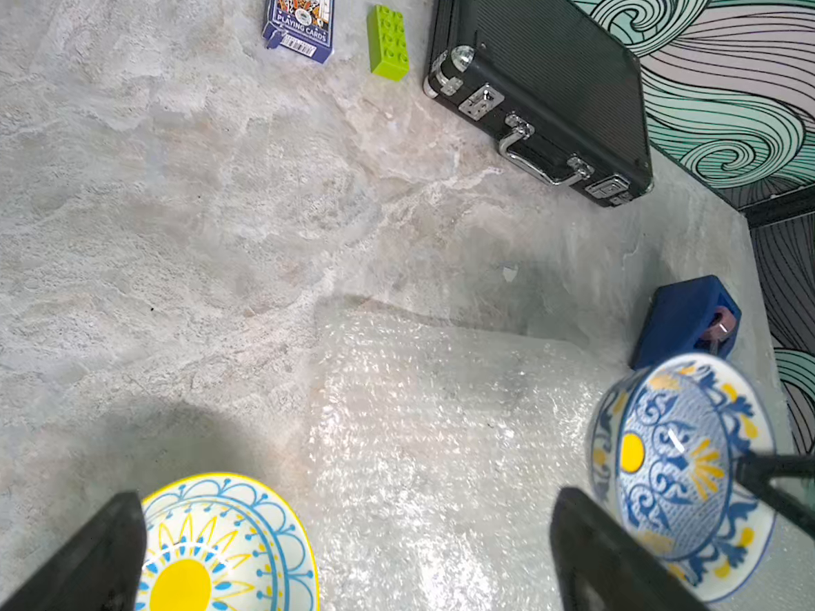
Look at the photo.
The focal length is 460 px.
**how far forward along the gripper's pointing direction is the cream bowl at (224,565) relative to the finger tips
Options: 93mm | 20mm | 55mm | 33mm**
93mm

**how far to strafe and how far to raise or lower to aim at the cream bowl at (224,565)
Options: right by 69mm and down by 183mm | left by 69mm and down by 183mm | right by 69mm and up by 183mm | left by 69mm and up by 183mm**
left by 69mm and down by 183mm

